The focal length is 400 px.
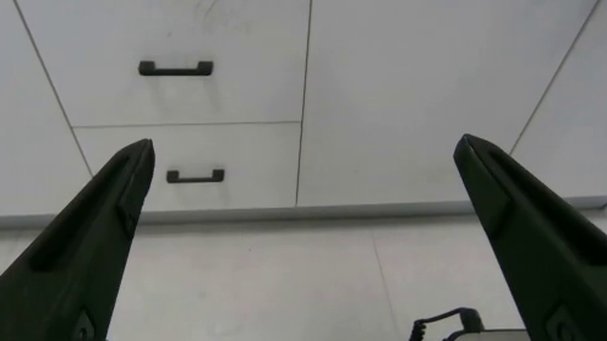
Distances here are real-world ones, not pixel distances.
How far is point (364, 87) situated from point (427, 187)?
0.283m

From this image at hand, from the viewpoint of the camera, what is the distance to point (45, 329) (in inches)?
2.60

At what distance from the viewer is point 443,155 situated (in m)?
0.742

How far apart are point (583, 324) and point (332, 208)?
2.595ft

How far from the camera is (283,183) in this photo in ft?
2.439

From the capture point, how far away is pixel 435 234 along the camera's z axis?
899mm

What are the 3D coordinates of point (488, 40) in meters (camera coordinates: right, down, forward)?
(0.266, -0.187, 0.590)

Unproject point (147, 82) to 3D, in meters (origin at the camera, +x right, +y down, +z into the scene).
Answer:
(-0.225, -0.127, 0.566)

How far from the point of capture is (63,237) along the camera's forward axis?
0.086 m

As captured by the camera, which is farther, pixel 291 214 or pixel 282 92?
pixel 291 214

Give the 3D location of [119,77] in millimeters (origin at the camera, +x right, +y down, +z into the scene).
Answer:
(-261, -132, 554)

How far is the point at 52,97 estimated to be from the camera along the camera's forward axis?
55.9cm

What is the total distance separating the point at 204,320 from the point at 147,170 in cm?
67.5

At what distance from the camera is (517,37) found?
0.592 m

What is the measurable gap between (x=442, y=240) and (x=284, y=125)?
1.533 feet

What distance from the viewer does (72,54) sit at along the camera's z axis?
0.521 meters

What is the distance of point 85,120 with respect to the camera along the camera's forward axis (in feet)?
1.944

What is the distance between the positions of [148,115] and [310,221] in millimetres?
434

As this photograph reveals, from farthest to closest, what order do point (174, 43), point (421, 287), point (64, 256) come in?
point (421, 287) → point (174, 43) → point (64, 256)

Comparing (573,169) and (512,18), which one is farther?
(573,169)

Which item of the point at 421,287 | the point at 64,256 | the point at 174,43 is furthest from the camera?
the point at 421,287

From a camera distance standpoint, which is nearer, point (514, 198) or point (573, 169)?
point (514, 198)

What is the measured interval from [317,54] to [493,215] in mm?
494
